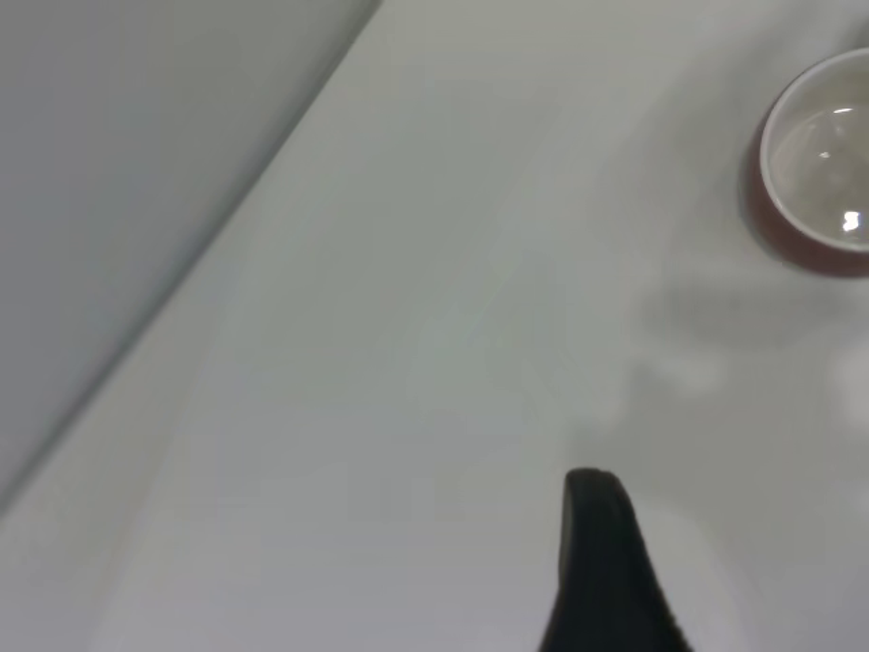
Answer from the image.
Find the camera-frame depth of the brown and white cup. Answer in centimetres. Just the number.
41.0
